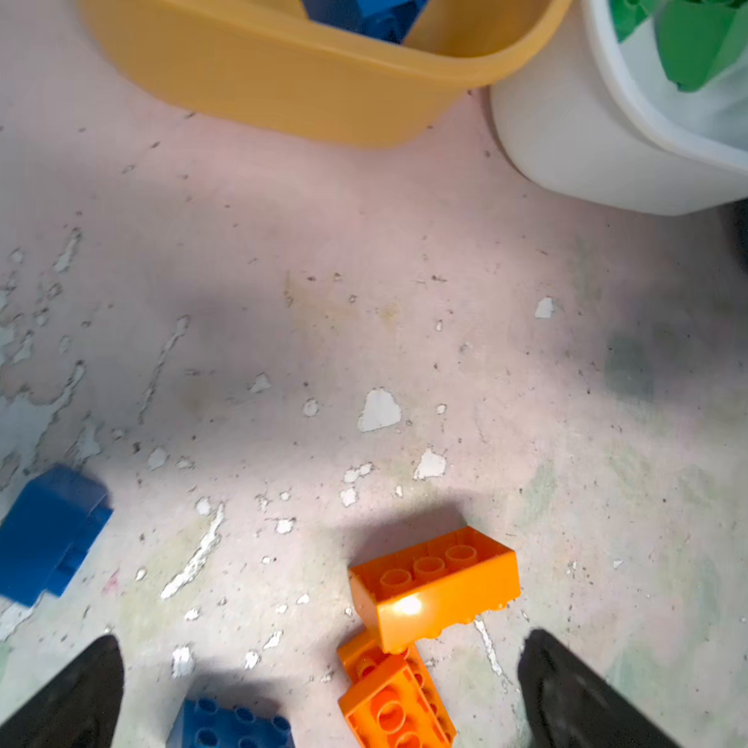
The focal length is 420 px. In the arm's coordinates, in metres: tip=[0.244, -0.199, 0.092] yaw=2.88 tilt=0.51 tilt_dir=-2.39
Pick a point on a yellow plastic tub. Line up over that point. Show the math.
Yellow plastic tub: at (242, 60)
Spot straight below the gripper: (257, 528)
Error right in the image ≈ -0.012 m
Error up in the image ≈ 0.141 m
Image right, in the arm's axes = (cos(yaw), sin(yaw)) = (cos(2.88), sin(2.88)) = (-0.966, 0.259)
Image up, in the arm's axes = (-sin(yaw), cos(yaw)) = (-0.259, -0.966)
Move = error right * image right + error up * image up = -0.012 * (-0.966, 0.259) + 0.141 * (-0.259, -0.966) = (-0.025, -0.139) m
Target = tip + move = (0.244, -0.199) + (-0.025, -0.139) = (0.219, -0.338) m
Length of the move = sqrt((-0.025)^2 + (-0.139)^2) = 0.141 m
Lined up before moving (within 0.02 m)? 0.141 >= 0.02, so no
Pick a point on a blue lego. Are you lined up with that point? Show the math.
Blue lego: at (58, 515)
Spot straight below the gripper: (257, 528)
Error right in the image ≈ -0.065 m
Error up in the image ≈ 0.019 m
Image right, in the arm's axes = (cos(yaw), sin(yaw)) = (cos(2.88), sin(2.88)) = (-0.966, 0.259)
Image up, in the arm's axes = (-sin(yaw), cos(yaw)) = (-0.259, -0.966)
Move = error right * image right + error up * image up = -0.065 * (-0.966, 0.259) + 0.019 * (-0.259, -0.966) = (0.058, -0.035) m
Target = tip + move = (0.244, -0.199) + (0.058, -0.035) = (0.302, -0.234) m
Length of the move = sqrt(0.058^2 + (-0.035)^2) = 0.068 m
Lined up (within 0.02 m)? 0.068 >= 0.02, so no
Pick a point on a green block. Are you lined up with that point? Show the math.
Green block: at (703, 32)
Spot straight below the gripper: (257, 528)
Error right in the image ≈ 0.209 m
Error up in the image ≈ 0.213 m
Image right, in the arm's axes = (cos(yaw), sin(yaw)) = (cos(2.88), sin(2.88)) = (-0.966, 0.259)
Image up, in the arm's axes = (-sin(yaw), cos(yaw)) = (-0.259, -0.966)
Move = error right * image right + error up * image up = 0.209 * (-0.966, 0.259) + 0.213 * (-0.259, -0.966) = (-0.257, -0.152) m
Target = tip + move = (0.244, -0.199) + (-0.257, -0.152) = (-0.013, -0.351) m
Length of the move = sqrt((-0.257)^2 + (-0.152)^2) = 0.299 m
Lined up (within 0.02 m)? 0.299 >= 0.02, so no
